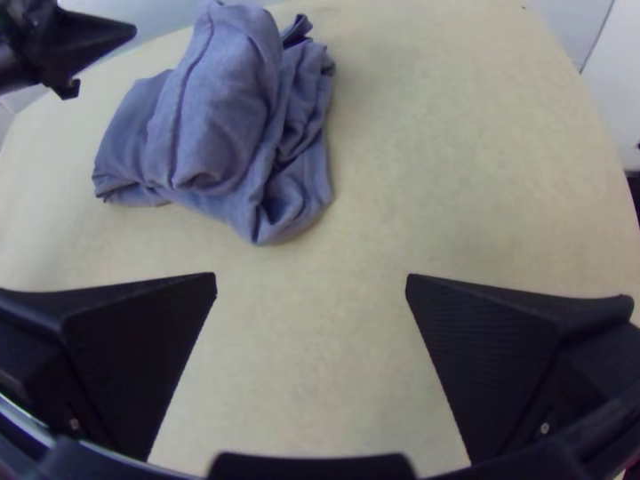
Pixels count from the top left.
Distance of the surface at <290, 317> from the lens?
A) 10.5 centimetres
B) 21.5 centimetres
Answer: B) 21.5 centimetres
What is the distance between the camera and the surface at <327, 397>?
A) 39.4 centimetres
B) 79.5 centimetres
C) 19.5 centimetres
Answer: C) 19.5 centimetres
Between the surface at <290, 317> and the surface at <327, 397>, what's the distance?
A) 4.2 centimetres
B) 2.7 centimetres
C) 10.0 centimetres
D) 6.5 centimetres
Answer: D) 6.5 centimetres
Need depth of the surface at <468, 62> from the camera.
A) 14.4 centimetres
B) 25.0 centimetres
C) 43.2 centimetres
Answer: B) 25.0 centimetres
Based on this photo, what's the distance between the surface at <332, 420> and the surface at <468, 62>?
A) 266.7 centimetres
B) 68.4 centimetres
C) 135.0 centimetres
D) 34.6 centimetres
Answer: D) 34.6 centimetres
How far away does the surface at <186, 321> sit from the point where this was shot?
A) 15.1 centimetres
B) 5.0 centimetres
C) 8.6 centimetres
Answer: C) 8.6 centimetres
For the surface at <101, 281> and the surface at <271, 128>, whose distance to the camera is larger?
A) the surface at <101, 281>
B) the surface at <271, 128>
Answer: A) the surface at <101, 281>
What is the depth value of the surface at <332, 420>?
A) 18.9 centimetres
B) 36.0 centimetres
C) 9.9 centimetres
D) 5.2 centimetres
Answer: A) 18.9 centimetres
